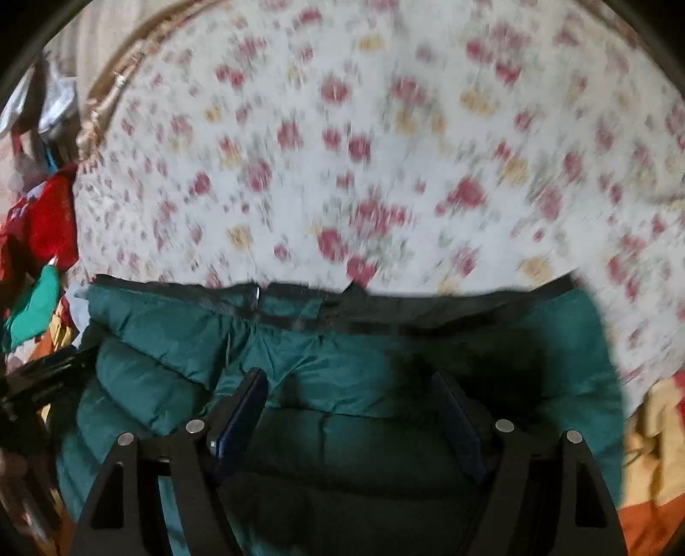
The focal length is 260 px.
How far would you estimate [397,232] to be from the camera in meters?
0.192

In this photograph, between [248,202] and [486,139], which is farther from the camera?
[248,202]

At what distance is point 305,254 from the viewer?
213mm

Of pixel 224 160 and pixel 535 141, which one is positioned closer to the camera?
pixel 535 141

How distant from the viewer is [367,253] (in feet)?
0.654

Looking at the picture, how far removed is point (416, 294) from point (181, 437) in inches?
6.82

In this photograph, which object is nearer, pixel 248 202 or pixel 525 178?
pixel 525 178

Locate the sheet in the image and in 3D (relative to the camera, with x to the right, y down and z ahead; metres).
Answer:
[385, 150], at (0.032, -0.118, 0.179)

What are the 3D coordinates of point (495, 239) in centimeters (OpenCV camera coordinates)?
(11.5, -4.8, 17.5)

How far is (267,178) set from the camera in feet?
0.693

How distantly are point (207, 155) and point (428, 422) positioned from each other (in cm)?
30.4

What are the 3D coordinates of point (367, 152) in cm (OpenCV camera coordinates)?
(1.7, -11.8, 18.3)

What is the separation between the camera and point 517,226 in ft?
0.555

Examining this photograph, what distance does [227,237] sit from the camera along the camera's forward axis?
0.770 feet

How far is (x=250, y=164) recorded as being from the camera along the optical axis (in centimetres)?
21.2

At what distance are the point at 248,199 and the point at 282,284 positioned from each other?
0.089 meters

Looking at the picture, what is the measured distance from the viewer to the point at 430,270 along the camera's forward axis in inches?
7.43

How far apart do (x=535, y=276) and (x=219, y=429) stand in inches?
8.63
